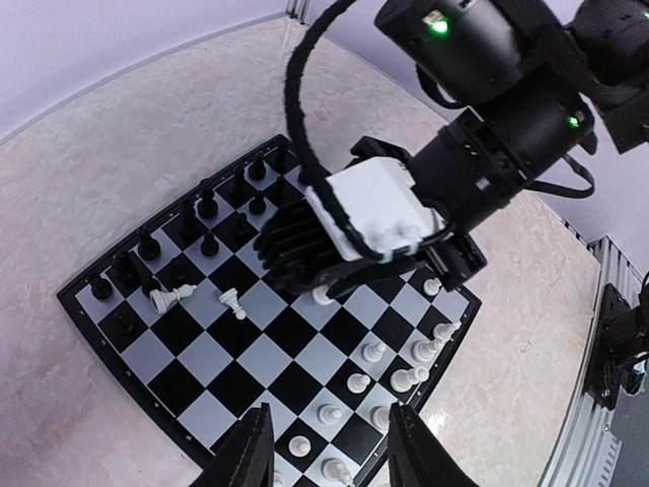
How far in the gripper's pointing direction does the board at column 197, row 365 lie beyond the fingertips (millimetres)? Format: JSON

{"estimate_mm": 119}

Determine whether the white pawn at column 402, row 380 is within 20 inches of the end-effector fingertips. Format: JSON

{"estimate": true}

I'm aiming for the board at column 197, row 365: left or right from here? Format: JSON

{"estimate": "left"}

